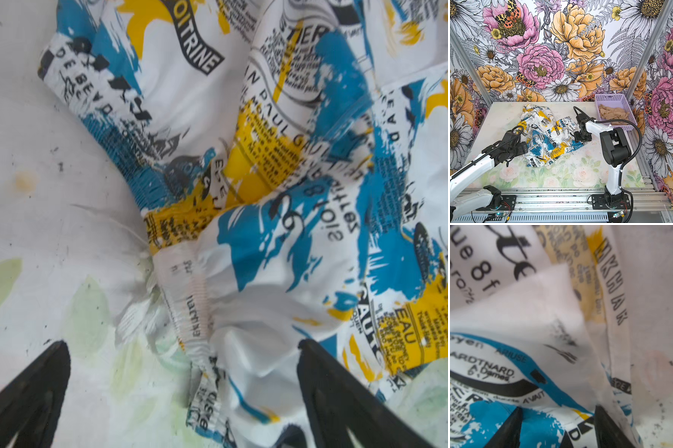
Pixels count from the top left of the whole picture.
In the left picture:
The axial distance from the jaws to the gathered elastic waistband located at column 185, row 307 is 46 mm.
